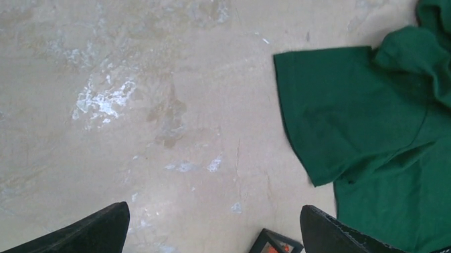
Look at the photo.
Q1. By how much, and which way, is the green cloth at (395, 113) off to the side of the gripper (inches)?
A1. Right by 7.7 inches

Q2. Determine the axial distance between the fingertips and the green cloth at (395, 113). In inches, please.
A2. About 6.9 inches

